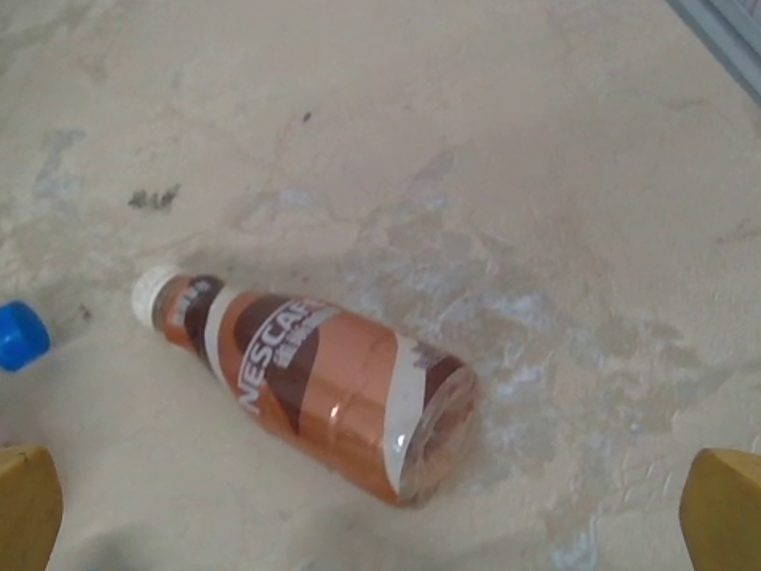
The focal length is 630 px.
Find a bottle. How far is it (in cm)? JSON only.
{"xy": [378, 405], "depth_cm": 21.1}
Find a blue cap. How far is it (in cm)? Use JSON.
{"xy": [11, 335], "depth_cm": 28.6}
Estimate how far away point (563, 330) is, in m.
0.28
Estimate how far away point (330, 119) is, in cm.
36.5
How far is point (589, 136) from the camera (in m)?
0.32
